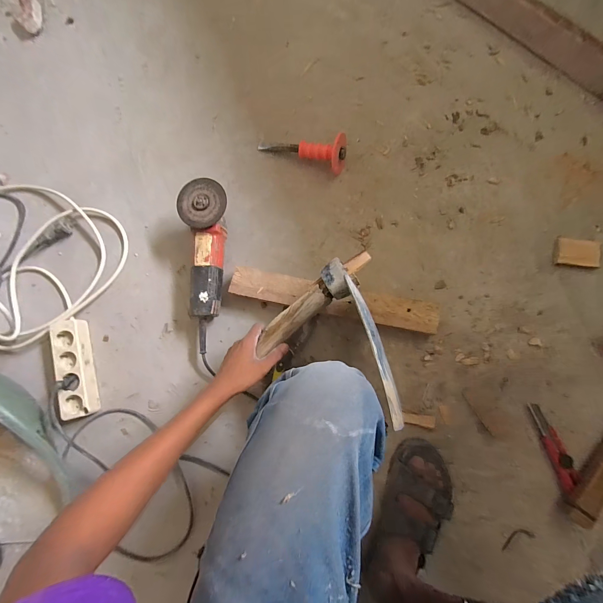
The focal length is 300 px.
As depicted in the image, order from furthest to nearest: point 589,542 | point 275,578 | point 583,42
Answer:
1. point 583,42
2. point 589,542
3. point 275,578

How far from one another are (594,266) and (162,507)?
3.123 feet

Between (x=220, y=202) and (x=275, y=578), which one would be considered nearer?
(x=275, y=578)

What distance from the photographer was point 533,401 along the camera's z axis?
556mm

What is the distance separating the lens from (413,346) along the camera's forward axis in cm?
60.0

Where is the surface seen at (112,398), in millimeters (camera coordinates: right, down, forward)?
(-405, 209, 642)

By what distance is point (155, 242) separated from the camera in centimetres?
67.5

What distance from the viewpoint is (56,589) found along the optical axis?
0.236m

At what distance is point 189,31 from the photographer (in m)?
0.744

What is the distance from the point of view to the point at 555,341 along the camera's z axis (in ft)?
1.852

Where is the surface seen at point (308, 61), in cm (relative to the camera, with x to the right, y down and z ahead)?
(1.6, -55.9, 69.5)

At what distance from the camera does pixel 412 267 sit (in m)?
0.617

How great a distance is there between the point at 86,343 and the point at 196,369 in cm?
24.7

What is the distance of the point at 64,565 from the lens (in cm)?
29.8

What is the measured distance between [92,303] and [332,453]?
64.5cm

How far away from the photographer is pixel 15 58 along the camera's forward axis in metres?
0.784

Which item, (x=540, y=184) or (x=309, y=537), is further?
(x=540, y=184)

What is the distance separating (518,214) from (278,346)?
0.548 m

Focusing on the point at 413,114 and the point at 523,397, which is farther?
the point at 413,114

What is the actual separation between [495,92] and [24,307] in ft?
3.749

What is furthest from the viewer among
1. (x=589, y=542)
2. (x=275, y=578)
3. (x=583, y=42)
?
(x=583, y=42)

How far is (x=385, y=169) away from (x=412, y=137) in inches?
3.74

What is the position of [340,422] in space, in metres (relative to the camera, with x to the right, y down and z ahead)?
(0.039, 0.119, 0.295)
